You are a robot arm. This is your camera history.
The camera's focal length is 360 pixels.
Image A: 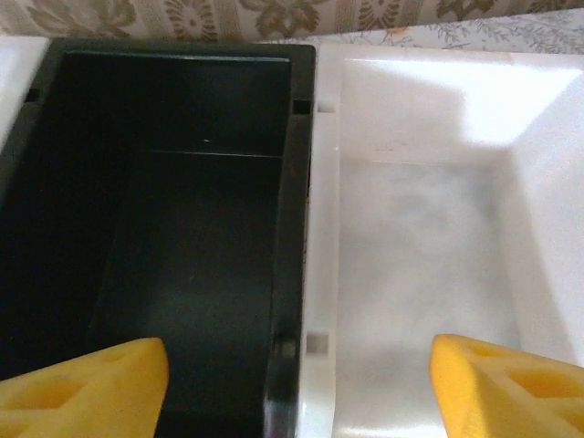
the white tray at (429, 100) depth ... 0.172 m
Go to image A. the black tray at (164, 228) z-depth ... 0.202 m
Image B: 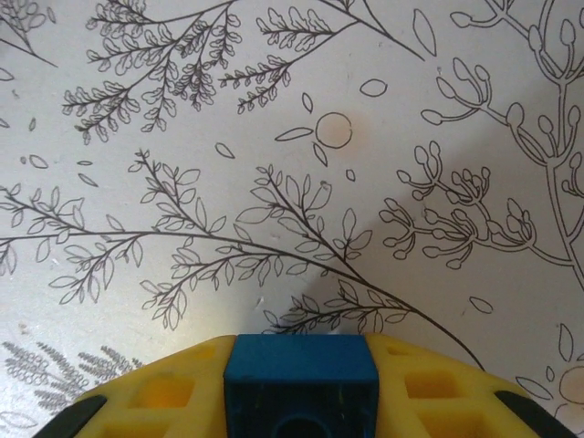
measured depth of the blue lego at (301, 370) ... 0.074 m
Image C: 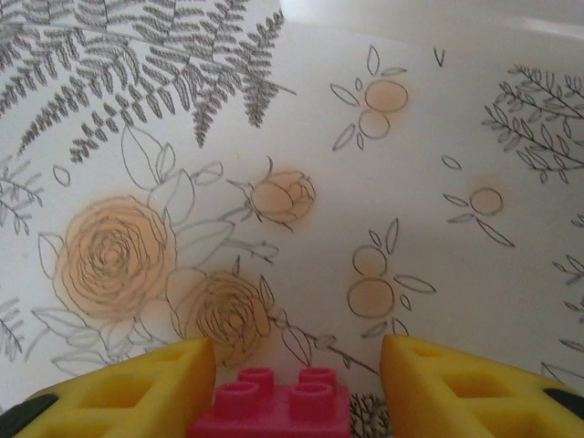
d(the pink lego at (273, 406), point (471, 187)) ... 0.078 m
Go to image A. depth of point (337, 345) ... 0.179 m
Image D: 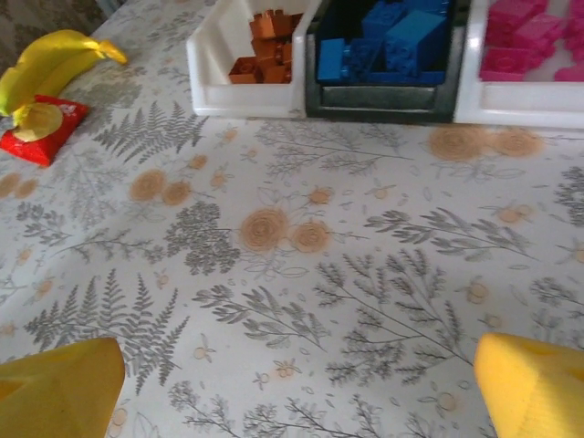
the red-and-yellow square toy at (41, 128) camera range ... 0.431 m
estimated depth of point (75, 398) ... 0.076 m
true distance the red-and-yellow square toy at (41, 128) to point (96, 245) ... 0.207 m
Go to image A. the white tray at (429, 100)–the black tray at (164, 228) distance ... 0.155 m
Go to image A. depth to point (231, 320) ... 0.182 m
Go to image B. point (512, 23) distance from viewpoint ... 0.083 m
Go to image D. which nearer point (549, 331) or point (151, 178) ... point (549, 331)
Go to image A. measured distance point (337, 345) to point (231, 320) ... 0.055 m
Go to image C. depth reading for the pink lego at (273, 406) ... 0.079 m
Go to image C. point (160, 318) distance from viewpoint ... 0.107 m
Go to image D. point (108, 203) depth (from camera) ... 0.363 m
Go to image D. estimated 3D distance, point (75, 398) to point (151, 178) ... 0.318 m
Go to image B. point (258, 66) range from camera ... 0.087 m
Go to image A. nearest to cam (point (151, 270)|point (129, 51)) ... point (129, 51)
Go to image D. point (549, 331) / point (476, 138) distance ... 0.154 m
